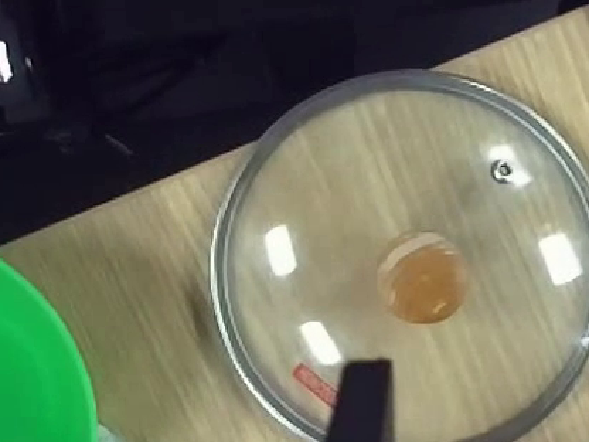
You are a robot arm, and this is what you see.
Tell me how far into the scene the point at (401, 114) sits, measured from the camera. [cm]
45.3 cm.

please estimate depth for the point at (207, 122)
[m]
The depth is 0.808 m.

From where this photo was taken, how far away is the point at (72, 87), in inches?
That's 19.9 in.

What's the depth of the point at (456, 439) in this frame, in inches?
Roughly 17.8 in.

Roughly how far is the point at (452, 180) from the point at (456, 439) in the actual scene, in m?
approx 0.115 m

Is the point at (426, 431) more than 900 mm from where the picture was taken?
no

